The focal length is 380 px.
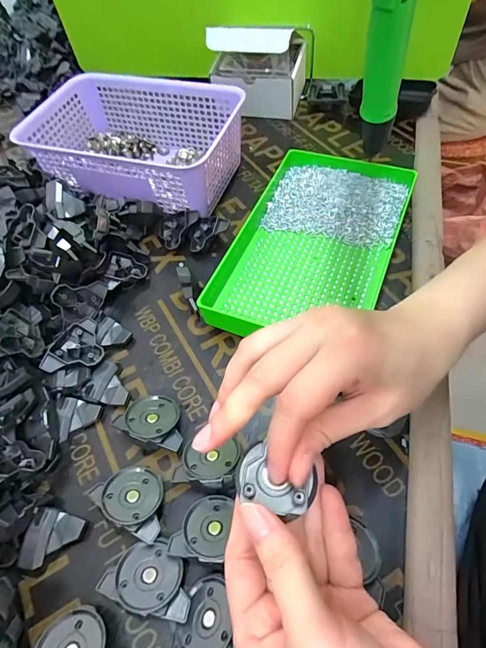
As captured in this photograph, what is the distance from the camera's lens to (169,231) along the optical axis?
44.2cm

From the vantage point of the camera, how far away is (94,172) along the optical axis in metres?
0.43

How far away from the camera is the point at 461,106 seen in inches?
34.75

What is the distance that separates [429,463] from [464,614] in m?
0.13

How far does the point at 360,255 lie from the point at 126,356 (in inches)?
9.94

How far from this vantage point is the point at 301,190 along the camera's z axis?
1.417 ft

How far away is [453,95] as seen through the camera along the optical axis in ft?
2.82

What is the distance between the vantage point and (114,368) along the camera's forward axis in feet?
1.14

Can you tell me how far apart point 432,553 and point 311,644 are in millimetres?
145

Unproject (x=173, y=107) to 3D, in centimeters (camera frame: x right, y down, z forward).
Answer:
(-8.9, -27.8, 49.2)

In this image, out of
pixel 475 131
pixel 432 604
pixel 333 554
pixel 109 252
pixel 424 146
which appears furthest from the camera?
pixel 475 131

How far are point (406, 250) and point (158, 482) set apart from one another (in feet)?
1.06

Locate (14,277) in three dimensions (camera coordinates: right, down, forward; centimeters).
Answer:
(-20.0, -4.1, 33.7)

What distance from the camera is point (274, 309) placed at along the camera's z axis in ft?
1.20

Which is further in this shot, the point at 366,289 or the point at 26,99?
the point at 26,99

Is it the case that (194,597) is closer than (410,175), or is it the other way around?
(194,597)

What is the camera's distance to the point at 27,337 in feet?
1.13

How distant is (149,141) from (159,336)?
319 mm

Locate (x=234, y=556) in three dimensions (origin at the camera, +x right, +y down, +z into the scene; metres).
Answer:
(-0.004, 0.116, 0.192)

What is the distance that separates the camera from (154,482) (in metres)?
0.29

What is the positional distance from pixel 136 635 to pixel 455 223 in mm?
852

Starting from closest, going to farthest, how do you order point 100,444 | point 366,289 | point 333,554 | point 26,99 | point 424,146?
point 333,554 < point 100,444 < point 366,289 < point 424,146 < point 26,99

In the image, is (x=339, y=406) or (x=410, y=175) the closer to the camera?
(x=339, y=406)
